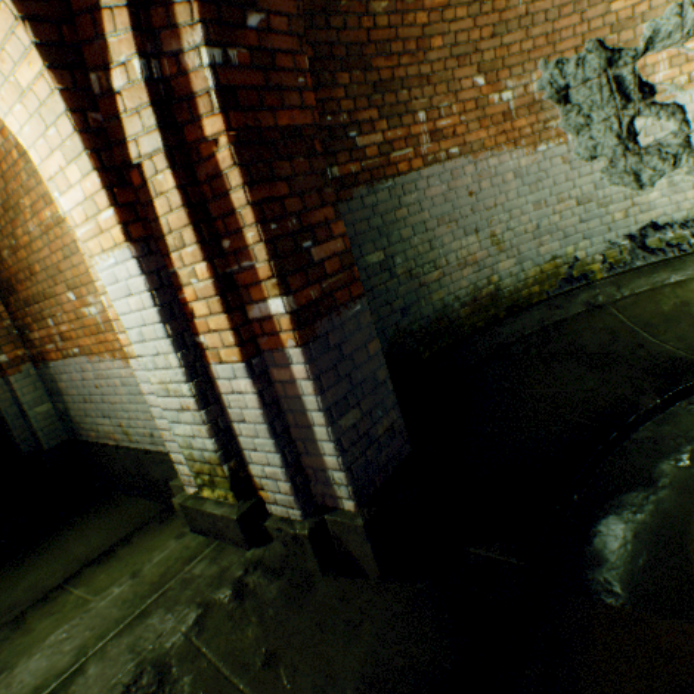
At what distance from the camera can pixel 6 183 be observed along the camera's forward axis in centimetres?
436

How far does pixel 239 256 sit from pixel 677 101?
484 cm

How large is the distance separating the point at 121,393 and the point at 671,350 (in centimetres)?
518

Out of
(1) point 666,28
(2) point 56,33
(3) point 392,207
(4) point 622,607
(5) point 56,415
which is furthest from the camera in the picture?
(5) point 56,415

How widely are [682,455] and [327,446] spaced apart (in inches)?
95.9

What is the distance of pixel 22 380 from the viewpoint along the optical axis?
18.9 ft

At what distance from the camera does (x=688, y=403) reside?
3.75 metres

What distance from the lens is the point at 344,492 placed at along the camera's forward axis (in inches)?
106

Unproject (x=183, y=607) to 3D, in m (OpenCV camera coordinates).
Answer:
(-0.87, 1.38, 2.53)

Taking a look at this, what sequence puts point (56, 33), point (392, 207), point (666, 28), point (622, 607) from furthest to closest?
point (666, 28), point (392, 207), point (622, 607), point (56, 33)

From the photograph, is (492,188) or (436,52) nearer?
(436,52)

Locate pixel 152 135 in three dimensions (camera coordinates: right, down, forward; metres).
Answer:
(-0.93, -1.01, 2.22)

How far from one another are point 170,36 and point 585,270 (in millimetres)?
4604

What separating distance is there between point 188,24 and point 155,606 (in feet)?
9.56

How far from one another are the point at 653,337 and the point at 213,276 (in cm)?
423

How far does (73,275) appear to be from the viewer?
4.28m

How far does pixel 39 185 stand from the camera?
4010 millimetres

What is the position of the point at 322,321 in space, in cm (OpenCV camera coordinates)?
(-14, -15, 259)

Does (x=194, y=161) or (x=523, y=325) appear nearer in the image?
(x=194, y=161)

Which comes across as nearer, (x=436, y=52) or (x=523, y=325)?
(x=436, y=52)

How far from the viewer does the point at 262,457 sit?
9.08ft

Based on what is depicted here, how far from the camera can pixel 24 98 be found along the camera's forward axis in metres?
2.34

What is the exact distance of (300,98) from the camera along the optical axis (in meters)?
2.51
